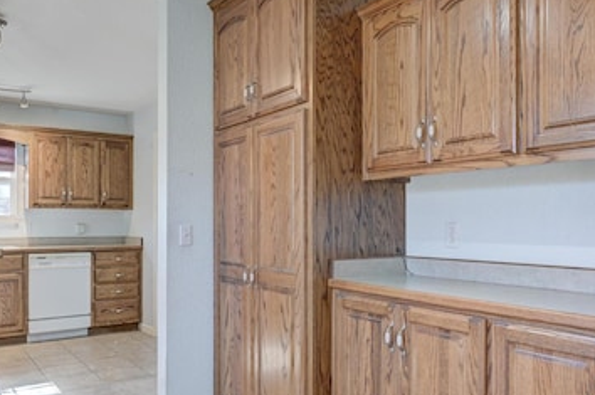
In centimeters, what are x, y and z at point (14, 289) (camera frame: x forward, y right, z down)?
(494, -282, 92)

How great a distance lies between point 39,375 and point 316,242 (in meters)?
2.93

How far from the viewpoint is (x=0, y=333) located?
190 inches

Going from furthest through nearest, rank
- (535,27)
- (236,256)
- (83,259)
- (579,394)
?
(83,259), (236,256), (535,27), (579,394)

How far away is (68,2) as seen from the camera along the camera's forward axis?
3091 millimetres

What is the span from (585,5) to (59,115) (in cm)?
540

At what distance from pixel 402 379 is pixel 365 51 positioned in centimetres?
148

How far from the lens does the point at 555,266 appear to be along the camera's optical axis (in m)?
2.14

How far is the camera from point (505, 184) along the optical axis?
2373 millimetres

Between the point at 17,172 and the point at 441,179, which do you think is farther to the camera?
the point at 17,172

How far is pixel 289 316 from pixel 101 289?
3.62 meters

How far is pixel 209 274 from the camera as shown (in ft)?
10.1

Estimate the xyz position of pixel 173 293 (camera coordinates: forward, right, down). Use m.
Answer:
(2.95, -0.72, 0.56)

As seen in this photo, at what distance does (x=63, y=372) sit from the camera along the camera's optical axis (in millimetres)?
4066

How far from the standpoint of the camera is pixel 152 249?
18.3ft

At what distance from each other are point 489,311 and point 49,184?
16.4 feet

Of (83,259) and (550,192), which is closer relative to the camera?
(550,192)

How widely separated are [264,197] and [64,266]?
346cm

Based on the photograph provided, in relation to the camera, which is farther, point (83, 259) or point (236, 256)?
point (83, 259)

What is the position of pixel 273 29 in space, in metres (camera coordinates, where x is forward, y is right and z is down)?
(2.68, -0.13, -0.84)

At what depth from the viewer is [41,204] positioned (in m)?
5.41

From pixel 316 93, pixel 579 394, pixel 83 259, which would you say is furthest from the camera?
pixel 83 259

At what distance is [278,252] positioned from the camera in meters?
2.58
